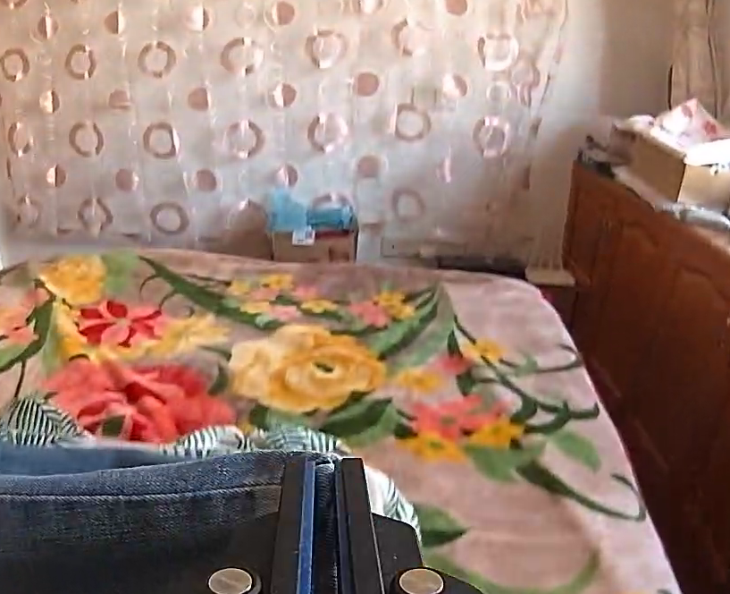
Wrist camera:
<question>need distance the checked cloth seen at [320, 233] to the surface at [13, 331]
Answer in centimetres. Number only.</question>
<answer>Not in the image.</answer>
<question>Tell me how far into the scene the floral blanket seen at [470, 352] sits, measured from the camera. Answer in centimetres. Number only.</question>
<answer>105.9</answer>
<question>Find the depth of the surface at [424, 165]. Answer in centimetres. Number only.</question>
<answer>194.9</answer>
